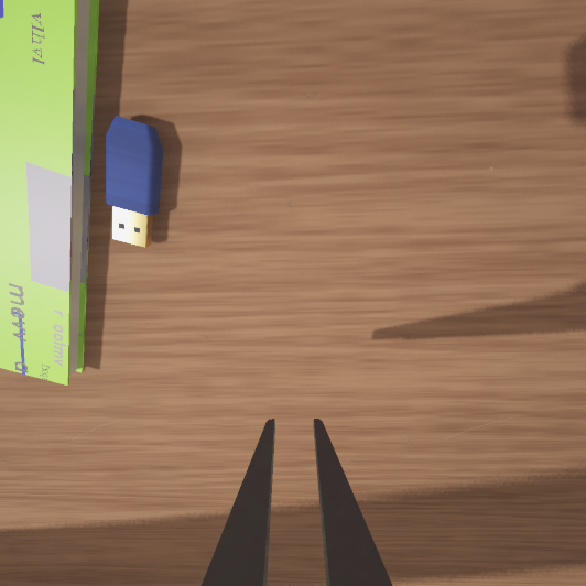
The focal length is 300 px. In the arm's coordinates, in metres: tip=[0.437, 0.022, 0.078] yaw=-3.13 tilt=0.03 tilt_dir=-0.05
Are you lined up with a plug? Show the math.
Plug: pixel (133, 180)
Spot straight below the gripper: (295, 345)
Error right in the picture ≈ -0.051 m
Error up in the picture ≈ 0.067 m
Picture right, in the arm's axes = (cos(yaw), sin(yaw)) = (cos(-3.13), sin(-3.13)) = (-1.000, -0.012)
Picture up, in the arm's axes = (-sin(yaw), cos(yaw)) = (0.012, -1.000)
Move = error right × picture right + error up × picture up = -0.051 × (-1.000, -0.012) + 0.067 × (0.012, -1.000) = (0.052, -0.066) m
Goal = tip + move = (0.437, 0.022) + (0.052, -0.066) = (0.489, -0.044) m
Distance to move = √(0.052² + (-0.066)²) = 0.084 m
Lined up (within 0.02 m)? 0.084 ≥ 0.02, so no
